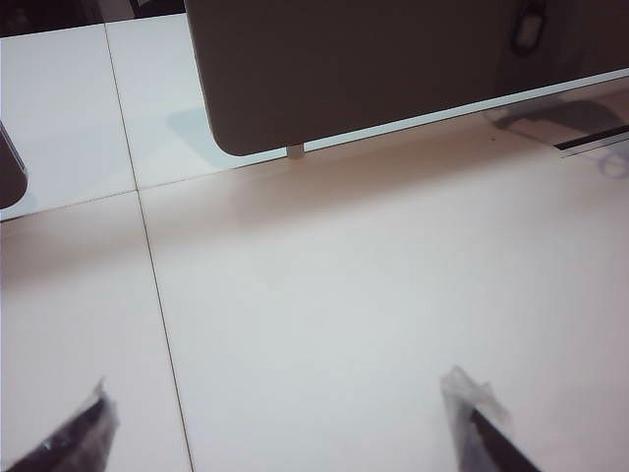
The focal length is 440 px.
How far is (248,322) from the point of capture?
38.8 centimetres

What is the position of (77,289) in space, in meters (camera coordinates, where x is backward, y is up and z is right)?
(-0.421, -0.049, -0.230)

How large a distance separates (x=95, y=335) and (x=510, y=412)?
0.335m

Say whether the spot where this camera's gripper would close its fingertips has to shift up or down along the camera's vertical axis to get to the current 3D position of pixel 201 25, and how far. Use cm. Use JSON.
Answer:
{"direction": "up", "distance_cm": 24.4}

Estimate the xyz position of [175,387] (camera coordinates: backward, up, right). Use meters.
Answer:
(-0.343, -0.115, -0.113)

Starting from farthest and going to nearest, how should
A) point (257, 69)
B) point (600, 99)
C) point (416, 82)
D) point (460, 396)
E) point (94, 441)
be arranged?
point (600, 99) > point (416, 82) > point (257, 69) > point (460, 396) > point (94, 441)

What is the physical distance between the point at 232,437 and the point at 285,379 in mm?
56

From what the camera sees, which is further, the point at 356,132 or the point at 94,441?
the point at 356,132

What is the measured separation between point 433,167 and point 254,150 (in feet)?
0.740

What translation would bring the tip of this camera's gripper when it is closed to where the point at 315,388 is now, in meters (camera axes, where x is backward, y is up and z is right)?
(-0.245, -0.077, 0.004)

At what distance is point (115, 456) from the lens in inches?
3.53

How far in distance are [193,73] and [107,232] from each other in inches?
17.21

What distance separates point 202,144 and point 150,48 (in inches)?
16.73

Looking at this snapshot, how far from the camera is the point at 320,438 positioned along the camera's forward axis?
311mm

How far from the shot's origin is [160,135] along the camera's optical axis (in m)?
0.640

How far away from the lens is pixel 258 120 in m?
0.524

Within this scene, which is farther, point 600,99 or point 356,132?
point 600,99

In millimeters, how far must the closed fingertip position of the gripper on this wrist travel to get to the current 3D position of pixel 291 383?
260

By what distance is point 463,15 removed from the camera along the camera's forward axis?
1.763 feet

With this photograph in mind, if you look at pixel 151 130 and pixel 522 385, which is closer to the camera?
pixel 522 385

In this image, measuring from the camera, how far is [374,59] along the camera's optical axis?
1.735 ft

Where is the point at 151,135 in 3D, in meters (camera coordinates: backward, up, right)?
(-0.640, 0.146, -0.244)

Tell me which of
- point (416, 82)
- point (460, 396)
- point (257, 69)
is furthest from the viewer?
point (416, 82)

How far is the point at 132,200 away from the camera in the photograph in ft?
1.723

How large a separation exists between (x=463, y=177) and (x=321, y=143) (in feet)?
0.639

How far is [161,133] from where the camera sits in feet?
2.115

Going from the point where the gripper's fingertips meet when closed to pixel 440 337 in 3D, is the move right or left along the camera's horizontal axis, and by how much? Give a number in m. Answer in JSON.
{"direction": "right", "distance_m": 0.107}
